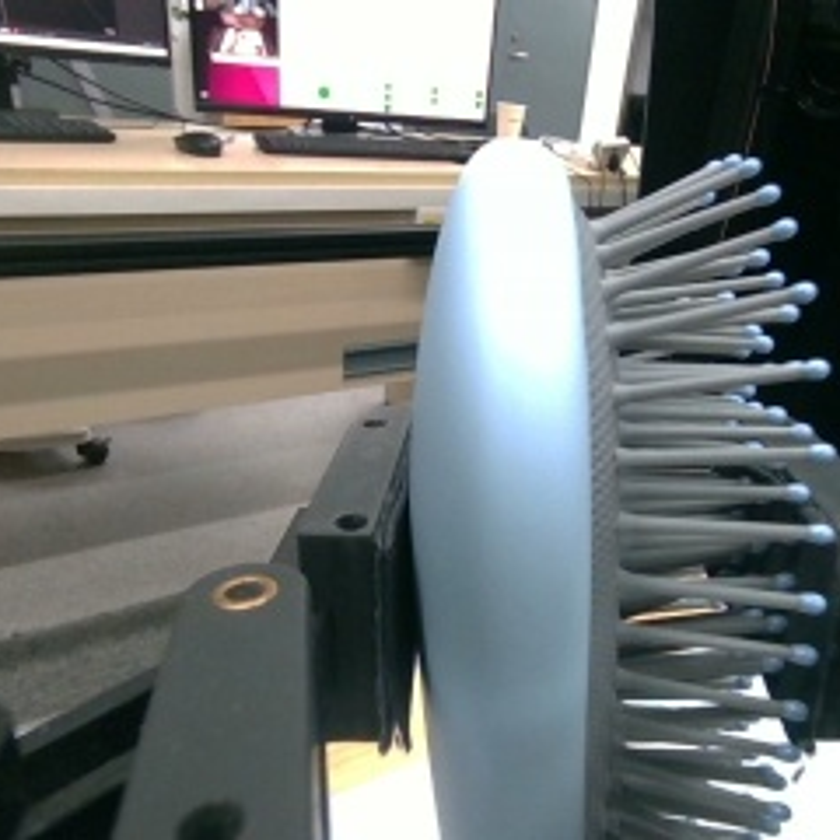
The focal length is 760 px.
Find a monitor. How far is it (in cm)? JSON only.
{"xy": [341, 61], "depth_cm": 148.8}
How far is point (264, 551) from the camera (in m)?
1.513
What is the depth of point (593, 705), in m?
0.076
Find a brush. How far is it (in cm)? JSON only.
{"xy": [635, 659], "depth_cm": 8.9}
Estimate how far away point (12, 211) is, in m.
1.003
